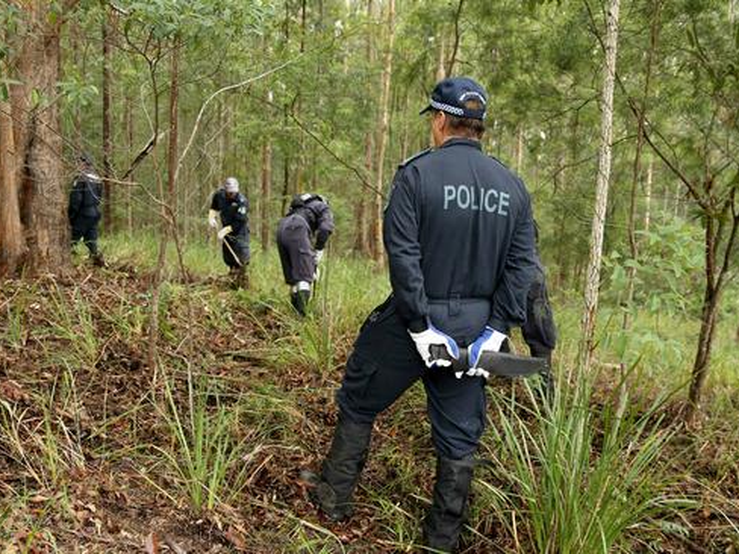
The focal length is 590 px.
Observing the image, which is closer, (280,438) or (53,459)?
(53,459)

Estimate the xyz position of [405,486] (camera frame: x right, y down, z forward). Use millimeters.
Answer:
(200, 1199, 3383)

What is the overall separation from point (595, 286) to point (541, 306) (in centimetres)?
62

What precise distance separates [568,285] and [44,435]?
15116 mm

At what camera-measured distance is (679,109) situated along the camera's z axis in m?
5.31

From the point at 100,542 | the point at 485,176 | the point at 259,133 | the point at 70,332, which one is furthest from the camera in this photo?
the point at 259,133

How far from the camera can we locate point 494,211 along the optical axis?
2806 millimetres

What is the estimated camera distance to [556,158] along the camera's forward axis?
1066cm

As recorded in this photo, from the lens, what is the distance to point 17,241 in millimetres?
5323

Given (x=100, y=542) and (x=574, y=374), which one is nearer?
(x=100, y=542)

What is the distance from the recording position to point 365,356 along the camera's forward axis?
9.81 feet

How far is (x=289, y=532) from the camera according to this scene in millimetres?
2832

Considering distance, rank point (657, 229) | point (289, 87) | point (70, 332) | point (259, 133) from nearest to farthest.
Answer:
point (657, 229) < point (70, 332) < point (289, 87) < point (259, 133)

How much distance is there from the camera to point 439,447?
290 centimetres

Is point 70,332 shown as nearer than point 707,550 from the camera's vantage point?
No

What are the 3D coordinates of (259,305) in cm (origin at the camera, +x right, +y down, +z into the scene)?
(-116, 29, 611)

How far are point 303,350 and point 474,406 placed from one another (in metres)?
1.99

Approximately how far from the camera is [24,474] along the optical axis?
2.64 metres

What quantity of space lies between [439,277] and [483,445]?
1.15 meters

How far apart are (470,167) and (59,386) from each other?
111 inches

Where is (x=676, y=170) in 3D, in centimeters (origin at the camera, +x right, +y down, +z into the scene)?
(216, -76, 432)

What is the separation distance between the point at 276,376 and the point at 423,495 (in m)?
1.54

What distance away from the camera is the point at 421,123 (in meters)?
12.7
